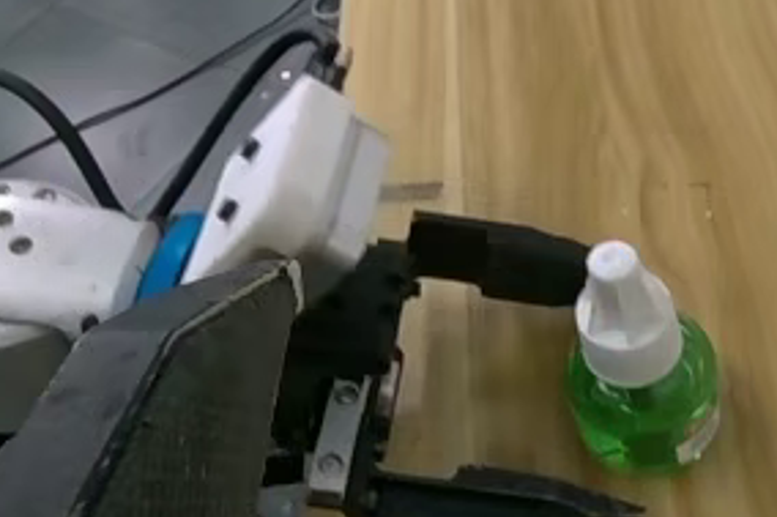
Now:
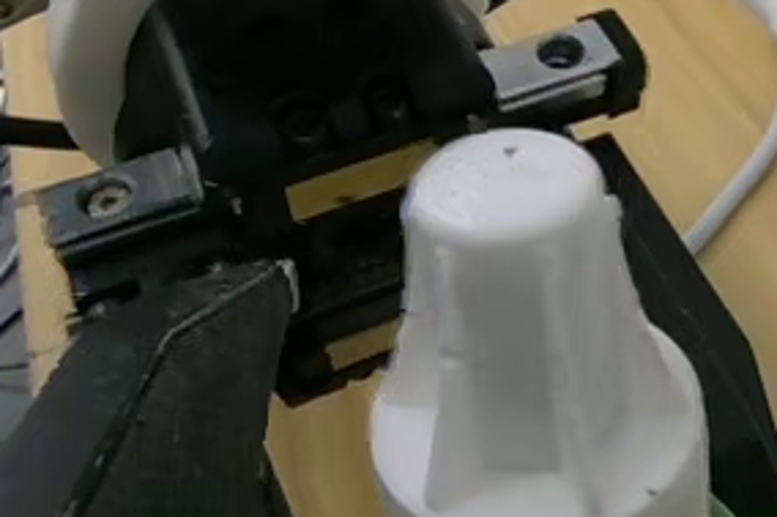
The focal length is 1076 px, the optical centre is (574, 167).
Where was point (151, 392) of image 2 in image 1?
on the gripper
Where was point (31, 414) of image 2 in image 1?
on the gripper
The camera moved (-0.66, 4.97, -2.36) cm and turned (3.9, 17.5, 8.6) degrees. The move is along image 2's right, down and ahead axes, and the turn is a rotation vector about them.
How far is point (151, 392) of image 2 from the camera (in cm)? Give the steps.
Same point in image 1: it moves with the camera, so can't triangulate
Estimated depth ≈ 7.3 cm
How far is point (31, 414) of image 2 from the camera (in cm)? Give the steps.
Same point in image 1: it moves with the camera, so can't triangulate
Estimated depth ≈ 7.1 cm
